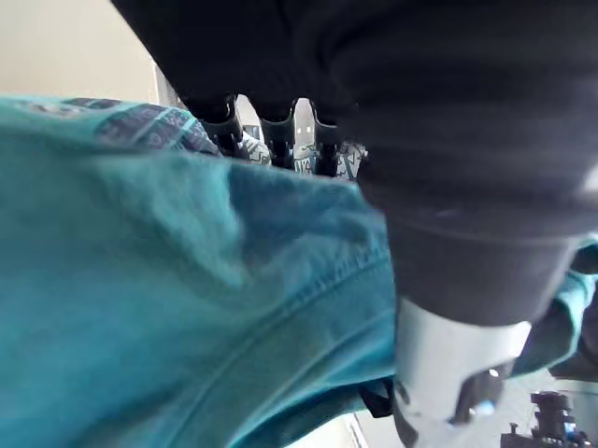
- Along the viewing direction, how far away is point x=311, y=356 (cm)?
- 10.2 cm.
- Tell me which of point x=220, y=404 and point x=262, y=83 is more distant from the lens.
- Point x=220, y=404.
- What's the depth to point x=176, y=367 (cm)?
- 9.9 cm.
- For the log: distance between point x=262, y=83 and point x=257, y=409 (cm)?
- 10.0 cm.
- What's the camera's distance to point x=257, y=409 (cm)?
- 9.7 cm.
